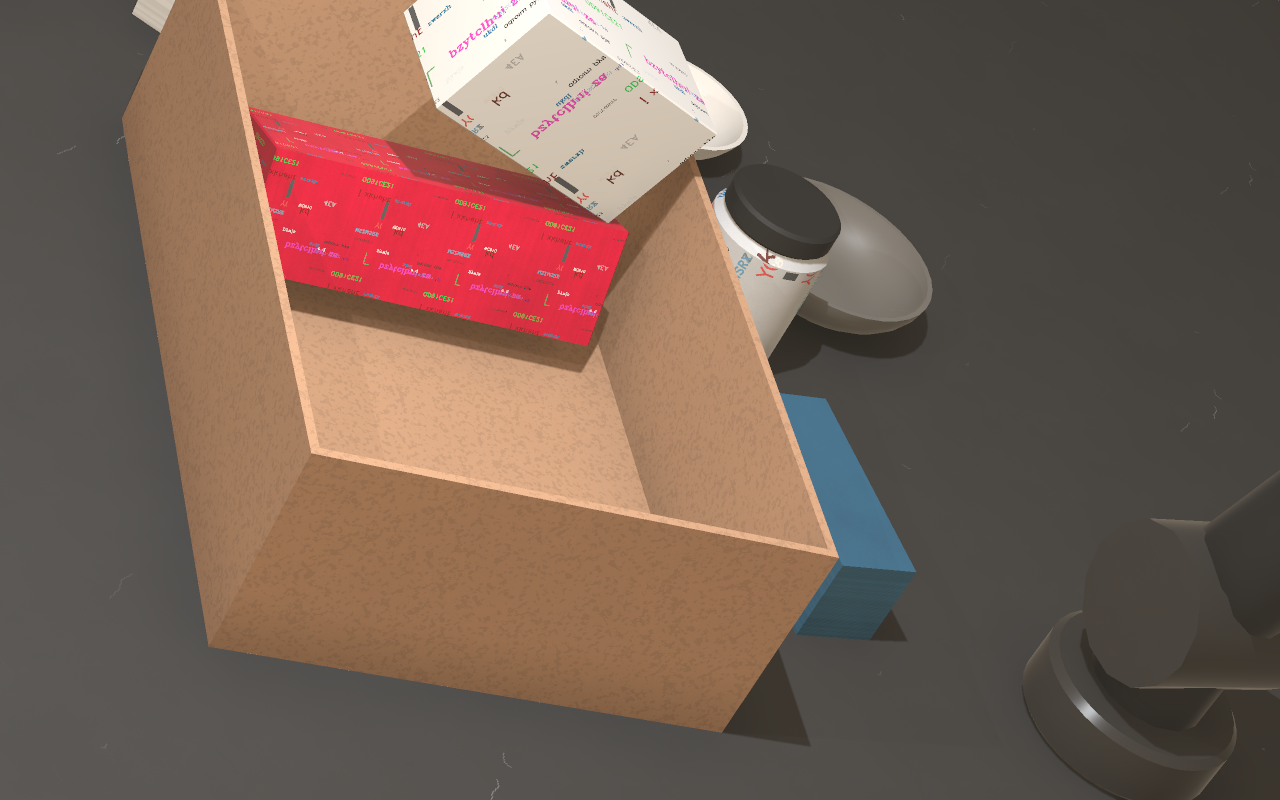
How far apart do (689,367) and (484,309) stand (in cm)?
11.1

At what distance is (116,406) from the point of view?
154.5 centimetres

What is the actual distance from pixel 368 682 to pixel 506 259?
0.28 m

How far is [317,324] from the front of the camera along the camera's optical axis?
5.441ft

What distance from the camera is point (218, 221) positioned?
155.1cm

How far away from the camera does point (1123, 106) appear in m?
2.26

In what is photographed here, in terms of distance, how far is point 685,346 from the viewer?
1.67 metres

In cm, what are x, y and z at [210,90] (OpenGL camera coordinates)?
(-20.8, 15.0, -159.9)

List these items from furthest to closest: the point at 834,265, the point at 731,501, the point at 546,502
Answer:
the point at 834,265, the point at 731,501, the point at 546,502

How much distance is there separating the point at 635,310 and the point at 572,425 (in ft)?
0.25

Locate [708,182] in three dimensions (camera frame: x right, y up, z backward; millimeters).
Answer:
(40, 128, -1940)

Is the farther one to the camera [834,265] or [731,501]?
[834,265]

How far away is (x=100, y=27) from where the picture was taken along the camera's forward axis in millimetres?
1775

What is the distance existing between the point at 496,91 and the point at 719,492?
223 mm

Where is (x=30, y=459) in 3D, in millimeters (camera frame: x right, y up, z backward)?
(-275, -27, -1491)

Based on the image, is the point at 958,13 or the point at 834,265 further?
the point at 958,13

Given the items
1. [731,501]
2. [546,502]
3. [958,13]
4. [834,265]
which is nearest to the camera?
[546,502]

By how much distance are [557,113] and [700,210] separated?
99mm

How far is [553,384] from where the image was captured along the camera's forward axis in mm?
1711

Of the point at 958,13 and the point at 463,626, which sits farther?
the point at 958,13

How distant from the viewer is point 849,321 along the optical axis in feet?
6.04

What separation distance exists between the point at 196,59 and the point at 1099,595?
523 mm

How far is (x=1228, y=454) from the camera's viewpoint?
6.478 feet
